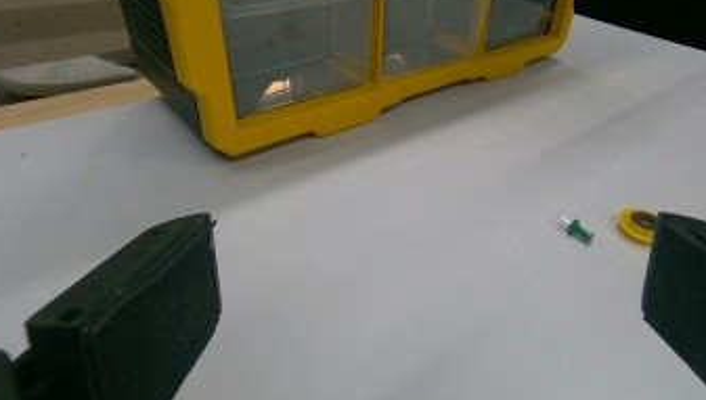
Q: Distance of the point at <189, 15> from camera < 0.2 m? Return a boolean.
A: false
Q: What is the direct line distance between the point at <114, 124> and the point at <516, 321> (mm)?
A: about 309 mm
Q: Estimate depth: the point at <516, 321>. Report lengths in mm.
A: about 203 mm
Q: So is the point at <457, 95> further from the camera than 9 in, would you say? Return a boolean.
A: true
